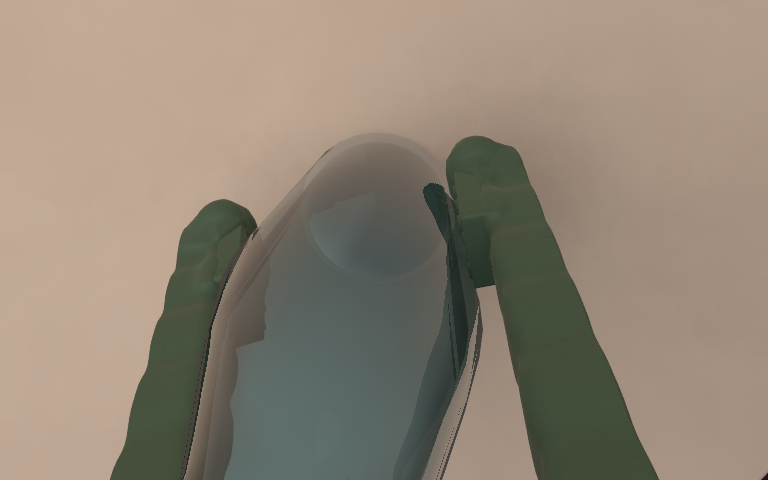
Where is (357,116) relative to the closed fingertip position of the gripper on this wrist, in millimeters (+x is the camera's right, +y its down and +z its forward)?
(0, -31, 25)

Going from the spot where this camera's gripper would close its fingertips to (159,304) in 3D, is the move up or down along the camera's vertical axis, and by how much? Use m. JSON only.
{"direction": "down", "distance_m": 0.028}

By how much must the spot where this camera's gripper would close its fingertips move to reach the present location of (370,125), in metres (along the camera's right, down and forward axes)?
(0.003, -0.028, 0.025)

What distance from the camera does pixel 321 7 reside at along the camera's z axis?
19.0cm

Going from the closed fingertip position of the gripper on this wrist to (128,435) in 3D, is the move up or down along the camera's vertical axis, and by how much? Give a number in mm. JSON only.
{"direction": "down", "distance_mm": 36}

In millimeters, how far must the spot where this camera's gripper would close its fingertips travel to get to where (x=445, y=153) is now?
40

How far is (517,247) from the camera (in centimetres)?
12.0

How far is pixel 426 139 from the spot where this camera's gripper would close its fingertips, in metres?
0.039

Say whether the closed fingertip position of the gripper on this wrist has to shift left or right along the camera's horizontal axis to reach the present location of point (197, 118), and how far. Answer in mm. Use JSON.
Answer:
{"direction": "left", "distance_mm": 50}

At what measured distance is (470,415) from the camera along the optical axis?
22.1cm

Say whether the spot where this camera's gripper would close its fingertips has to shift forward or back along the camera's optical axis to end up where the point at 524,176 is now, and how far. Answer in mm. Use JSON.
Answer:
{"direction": "back", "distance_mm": 23}

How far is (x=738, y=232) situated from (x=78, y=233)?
0.682ft

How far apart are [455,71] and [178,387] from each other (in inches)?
4.86

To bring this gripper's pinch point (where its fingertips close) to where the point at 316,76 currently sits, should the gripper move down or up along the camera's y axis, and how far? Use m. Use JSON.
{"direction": "up", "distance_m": 0.042}

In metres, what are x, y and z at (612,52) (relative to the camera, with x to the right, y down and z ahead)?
(0.064, -0.052, 0.183)

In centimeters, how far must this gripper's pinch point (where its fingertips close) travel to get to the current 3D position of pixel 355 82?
4.6

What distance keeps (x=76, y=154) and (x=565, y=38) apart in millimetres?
156

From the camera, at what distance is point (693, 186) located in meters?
0.191

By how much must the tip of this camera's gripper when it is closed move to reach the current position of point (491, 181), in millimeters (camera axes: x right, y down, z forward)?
(32, -7, -23)

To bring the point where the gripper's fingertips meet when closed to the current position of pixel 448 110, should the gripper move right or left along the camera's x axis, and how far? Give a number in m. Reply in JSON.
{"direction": "right", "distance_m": 0.026}
